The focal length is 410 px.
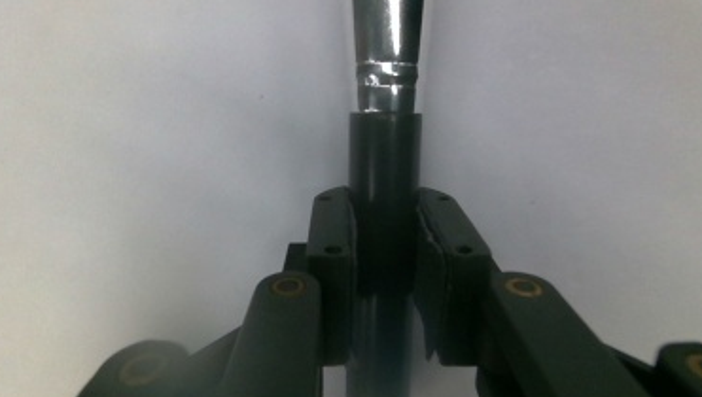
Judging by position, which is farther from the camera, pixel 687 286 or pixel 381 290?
pixel 687 286

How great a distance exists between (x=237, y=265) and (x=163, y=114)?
0.151ft

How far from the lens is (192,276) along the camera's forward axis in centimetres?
11.6

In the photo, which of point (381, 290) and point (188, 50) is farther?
point (188, 50)

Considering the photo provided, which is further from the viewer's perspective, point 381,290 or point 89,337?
point 89,337

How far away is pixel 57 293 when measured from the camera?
0.389 ft

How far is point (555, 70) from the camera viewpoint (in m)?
0.105

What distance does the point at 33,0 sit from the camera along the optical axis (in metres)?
0.107

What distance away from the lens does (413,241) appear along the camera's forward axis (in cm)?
8.4

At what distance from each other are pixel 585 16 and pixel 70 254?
15.3 cm

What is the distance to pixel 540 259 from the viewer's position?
4.37 inches

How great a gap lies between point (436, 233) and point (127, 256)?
0.089 metres

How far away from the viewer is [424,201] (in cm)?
8.5

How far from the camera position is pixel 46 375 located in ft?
0.401

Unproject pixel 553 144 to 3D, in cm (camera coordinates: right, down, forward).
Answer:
(5.2, -1.4, 10.7)

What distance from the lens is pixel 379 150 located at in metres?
0.076

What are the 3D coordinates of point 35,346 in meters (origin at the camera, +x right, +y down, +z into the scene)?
(-0.095, 0.045, 0.121)

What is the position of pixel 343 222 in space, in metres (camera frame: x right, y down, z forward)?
(-0.001, 0.004, 0.078)

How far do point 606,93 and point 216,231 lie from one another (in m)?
0.109

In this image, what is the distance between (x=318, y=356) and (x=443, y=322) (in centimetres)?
2.8

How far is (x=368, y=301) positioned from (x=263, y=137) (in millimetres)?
52
